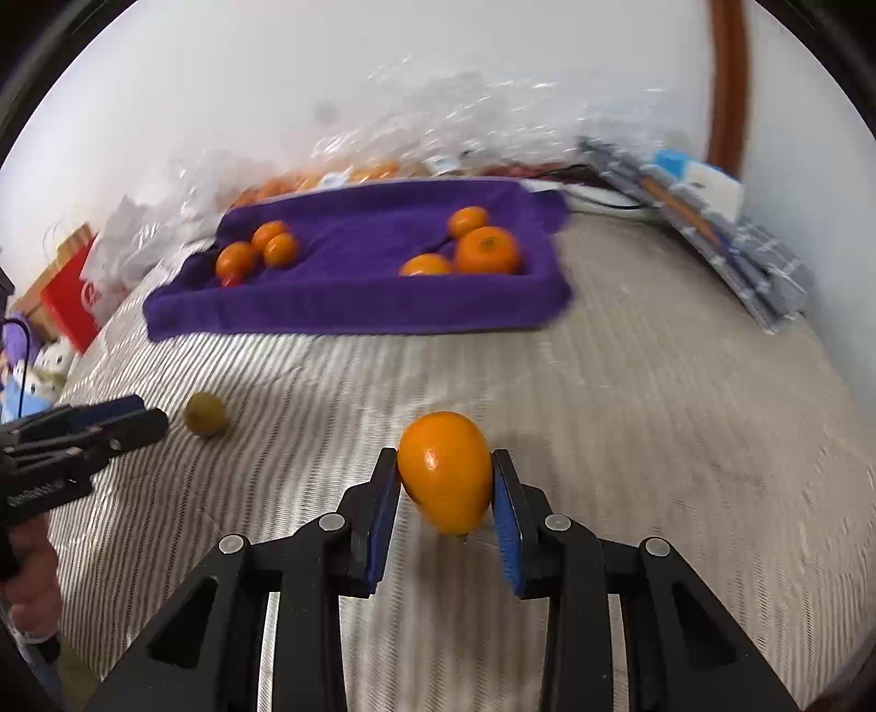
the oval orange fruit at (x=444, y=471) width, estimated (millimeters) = 29
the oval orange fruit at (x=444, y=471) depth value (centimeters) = 9.8
